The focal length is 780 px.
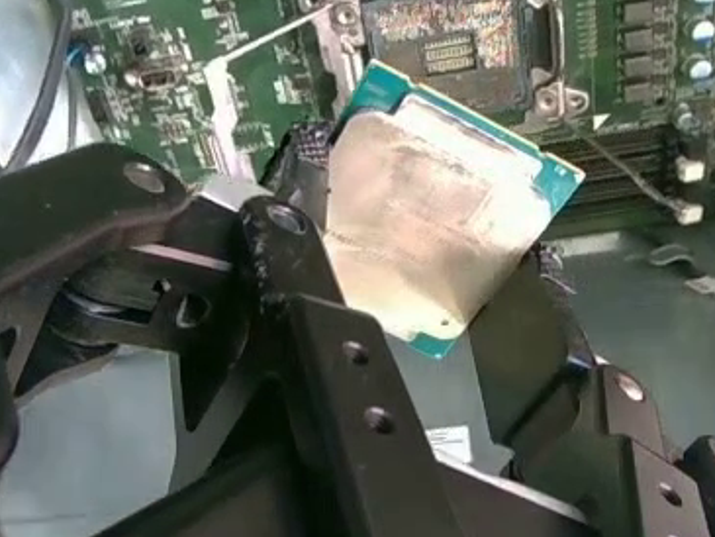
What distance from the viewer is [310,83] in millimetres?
303

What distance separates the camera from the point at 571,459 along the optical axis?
0.351ft

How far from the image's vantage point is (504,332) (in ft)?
0.47

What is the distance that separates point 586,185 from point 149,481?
0.675 ft

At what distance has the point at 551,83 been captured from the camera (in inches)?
11.60

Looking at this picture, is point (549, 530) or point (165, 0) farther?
point (165, 0)

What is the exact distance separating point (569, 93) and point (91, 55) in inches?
7.25

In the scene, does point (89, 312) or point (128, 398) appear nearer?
point (89, 312)

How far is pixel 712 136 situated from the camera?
310 millimetres

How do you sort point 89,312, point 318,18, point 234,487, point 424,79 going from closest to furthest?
point 234,487 → point 89,312 → point 318,18 → point 424,79

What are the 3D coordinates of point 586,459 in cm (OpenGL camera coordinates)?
(3.1, -2.6, -10.3)

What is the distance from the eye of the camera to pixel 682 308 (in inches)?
11.71

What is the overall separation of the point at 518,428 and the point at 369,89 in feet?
0.20

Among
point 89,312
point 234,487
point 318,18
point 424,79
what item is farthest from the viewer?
point 424,79

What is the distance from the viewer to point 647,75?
0.965 ft

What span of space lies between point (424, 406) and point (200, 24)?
0.535 feet

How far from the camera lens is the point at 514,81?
296 mm

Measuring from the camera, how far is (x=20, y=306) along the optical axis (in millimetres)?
83

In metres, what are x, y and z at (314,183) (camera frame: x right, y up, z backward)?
(-0.007, 0.014, -0.132)

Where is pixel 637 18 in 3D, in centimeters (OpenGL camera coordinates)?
(10.1, 9.0, -27.9)

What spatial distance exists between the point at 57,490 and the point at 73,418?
4.0 centimetres

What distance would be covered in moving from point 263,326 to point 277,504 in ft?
0.09

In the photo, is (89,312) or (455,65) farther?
(455,65)
